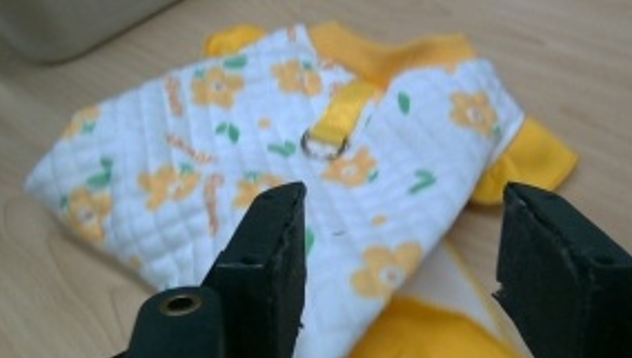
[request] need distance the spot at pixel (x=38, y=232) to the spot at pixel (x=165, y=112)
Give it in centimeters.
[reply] 9.0
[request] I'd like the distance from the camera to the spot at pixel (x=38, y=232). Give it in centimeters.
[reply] 26.3
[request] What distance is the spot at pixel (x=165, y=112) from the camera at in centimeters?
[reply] 26.0
